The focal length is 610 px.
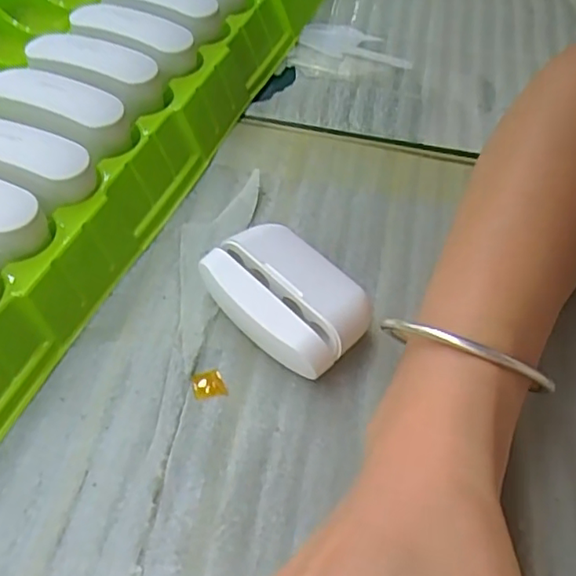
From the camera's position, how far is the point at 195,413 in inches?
8.66

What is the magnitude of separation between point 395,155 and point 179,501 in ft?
0.66

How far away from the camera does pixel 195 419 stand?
21.8cm

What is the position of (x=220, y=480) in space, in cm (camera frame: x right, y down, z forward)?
(-2.3, 6.5, 20.6)

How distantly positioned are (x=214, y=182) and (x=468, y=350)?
0.509ft

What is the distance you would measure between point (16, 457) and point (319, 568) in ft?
0.39

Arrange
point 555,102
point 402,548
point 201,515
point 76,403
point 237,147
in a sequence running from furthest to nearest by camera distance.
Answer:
1. point 237,147
2. point 555,102
3. point 76,403
4. point 201,515
5. point 402,548

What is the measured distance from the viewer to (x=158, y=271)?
25.6 cm

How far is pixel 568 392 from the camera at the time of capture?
9.03 inches

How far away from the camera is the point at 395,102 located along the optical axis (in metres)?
0.33

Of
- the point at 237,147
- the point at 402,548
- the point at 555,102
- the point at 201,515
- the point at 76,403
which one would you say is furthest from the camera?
the point at 237,147

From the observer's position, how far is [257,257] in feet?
0.77

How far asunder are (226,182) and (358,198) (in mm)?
63

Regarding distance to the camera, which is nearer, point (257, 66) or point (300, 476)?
point (300, 476)

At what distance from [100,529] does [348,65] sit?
0.27 m

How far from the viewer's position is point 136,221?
0.26 meters

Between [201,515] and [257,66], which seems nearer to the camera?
[201,515]

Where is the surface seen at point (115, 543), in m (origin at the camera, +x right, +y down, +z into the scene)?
(-0.054, 0.081, 0.192)

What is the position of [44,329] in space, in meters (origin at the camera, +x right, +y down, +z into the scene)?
(-0.089, 0.015, 0.223)

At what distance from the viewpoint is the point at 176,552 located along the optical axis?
19.1 centimetres

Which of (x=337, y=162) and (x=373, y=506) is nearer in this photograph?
(x=373, y=506)

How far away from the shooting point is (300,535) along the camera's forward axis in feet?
0.65

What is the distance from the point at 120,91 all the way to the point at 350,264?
0.415 feet
